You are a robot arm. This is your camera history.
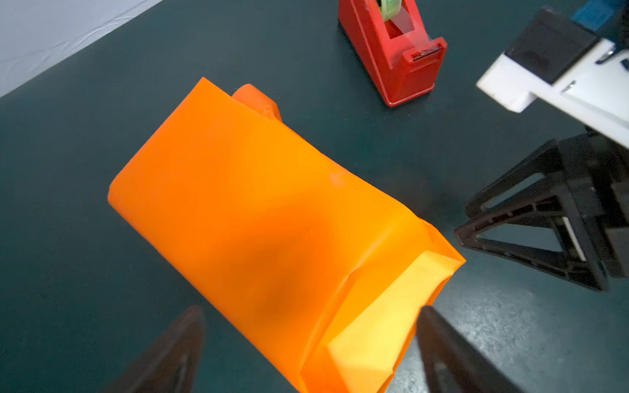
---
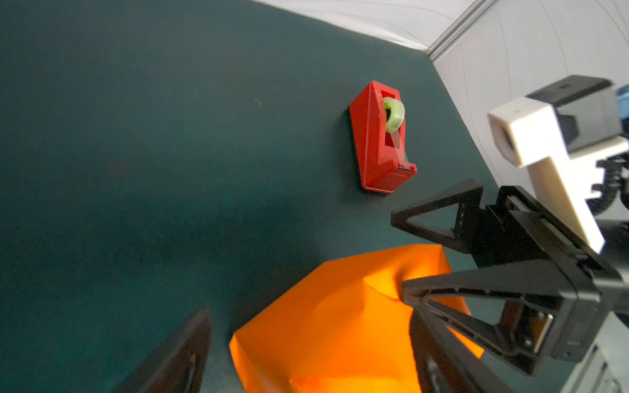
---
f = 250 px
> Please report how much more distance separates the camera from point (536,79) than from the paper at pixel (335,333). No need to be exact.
I'd say 39 cm.
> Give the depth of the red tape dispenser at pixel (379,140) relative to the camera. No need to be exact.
Maybe 36 cm.
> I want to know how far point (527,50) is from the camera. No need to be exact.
Roughly 54 cm from the viewpoint.
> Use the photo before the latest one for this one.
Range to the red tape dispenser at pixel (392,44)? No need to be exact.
It's roughly 26 cm from the lens.
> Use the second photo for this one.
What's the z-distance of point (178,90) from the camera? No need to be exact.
I'd say 29 cm.
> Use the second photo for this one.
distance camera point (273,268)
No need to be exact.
Its depth is about 27 cm.
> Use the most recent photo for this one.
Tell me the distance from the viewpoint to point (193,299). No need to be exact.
About 23 cm from the camera.
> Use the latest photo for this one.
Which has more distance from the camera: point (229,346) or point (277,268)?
I'd go with point (277,268).
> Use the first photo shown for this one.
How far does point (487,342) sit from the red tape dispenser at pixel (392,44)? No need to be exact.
29 cm or so.
